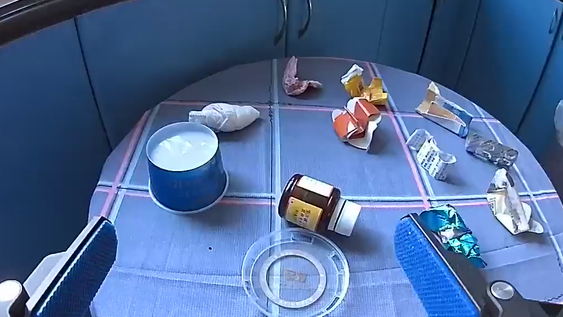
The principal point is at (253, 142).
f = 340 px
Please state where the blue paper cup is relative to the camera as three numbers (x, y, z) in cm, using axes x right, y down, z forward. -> (-6.1, 4.1, 29.6)
